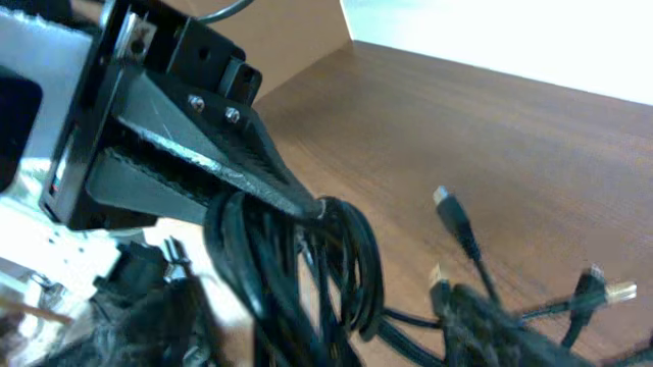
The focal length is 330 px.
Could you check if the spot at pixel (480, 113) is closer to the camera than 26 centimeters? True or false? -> false
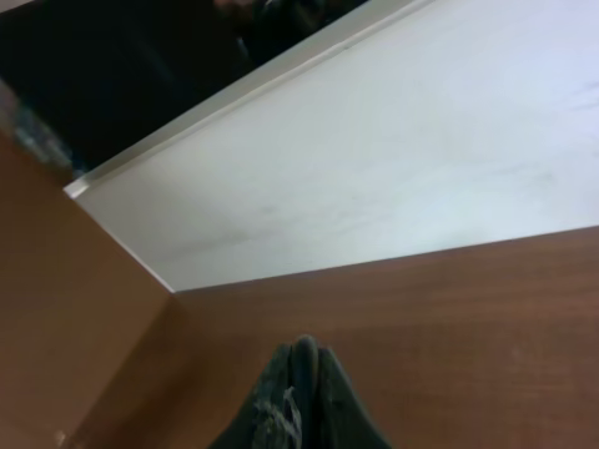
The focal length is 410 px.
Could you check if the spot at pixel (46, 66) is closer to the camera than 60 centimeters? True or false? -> false
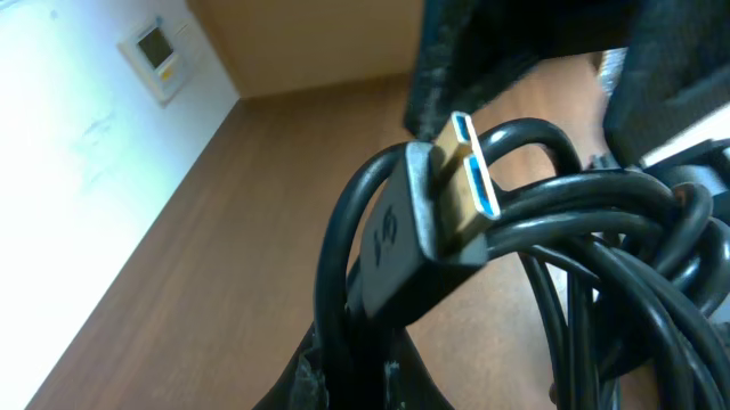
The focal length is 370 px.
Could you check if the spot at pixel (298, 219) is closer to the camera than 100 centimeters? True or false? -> true
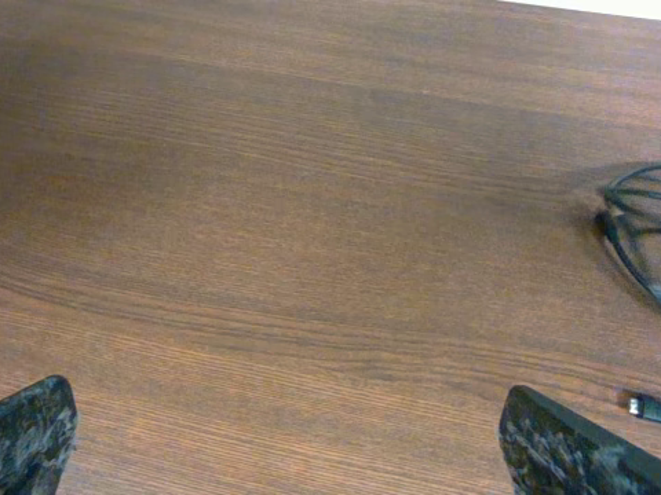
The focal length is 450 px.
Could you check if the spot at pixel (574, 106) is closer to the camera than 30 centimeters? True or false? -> false
